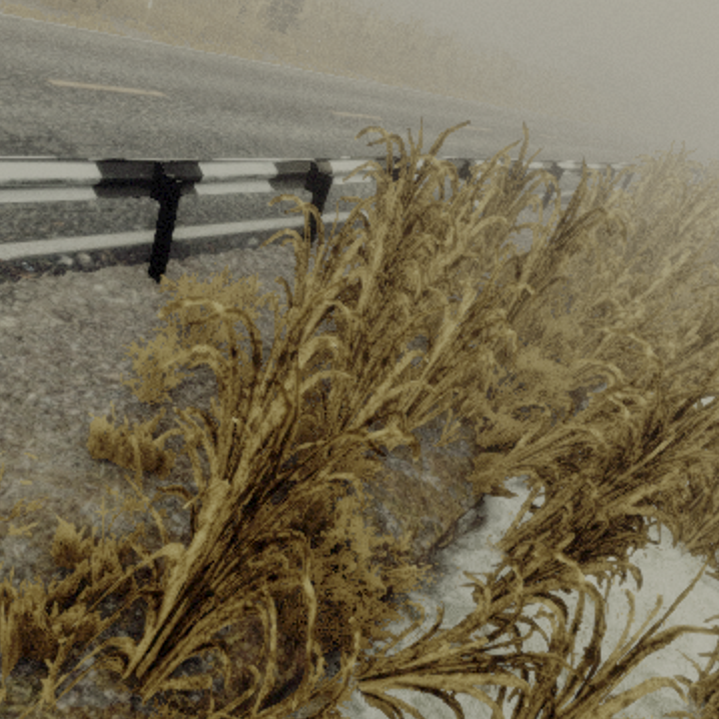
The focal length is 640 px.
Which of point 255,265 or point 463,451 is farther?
point 255,265

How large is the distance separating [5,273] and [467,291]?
3.38 meters

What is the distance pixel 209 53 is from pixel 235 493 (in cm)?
1447

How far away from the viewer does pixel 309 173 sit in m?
6.87

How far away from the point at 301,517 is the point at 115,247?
3176mm

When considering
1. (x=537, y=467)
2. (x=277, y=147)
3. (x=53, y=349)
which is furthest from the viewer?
(x=277, y=147)

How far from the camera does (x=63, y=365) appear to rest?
4321 millimetres

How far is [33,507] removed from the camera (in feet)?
10.7

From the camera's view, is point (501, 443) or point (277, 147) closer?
point (501, 443)

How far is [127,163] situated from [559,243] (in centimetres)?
373

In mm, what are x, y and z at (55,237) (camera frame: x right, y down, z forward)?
(-2476, -978, 5382)

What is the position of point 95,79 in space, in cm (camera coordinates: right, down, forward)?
(-362, -382, 921)

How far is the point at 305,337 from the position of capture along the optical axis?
466 cm

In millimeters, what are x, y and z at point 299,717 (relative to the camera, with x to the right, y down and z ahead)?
(-296, 1788, 3080)

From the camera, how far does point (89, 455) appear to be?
12.2ft

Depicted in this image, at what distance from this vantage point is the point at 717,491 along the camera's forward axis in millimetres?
5114

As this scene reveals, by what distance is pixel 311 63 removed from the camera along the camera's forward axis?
19.6m

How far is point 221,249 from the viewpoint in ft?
21.4

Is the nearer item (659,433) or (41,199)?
(659,433)

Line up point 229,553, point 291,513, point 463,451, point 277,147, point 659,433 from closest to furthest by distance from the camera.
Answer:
point 229,553 < point 291,513 < point 659,433 < point 463,451 < point 277,147

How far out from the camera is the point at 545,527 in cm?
431
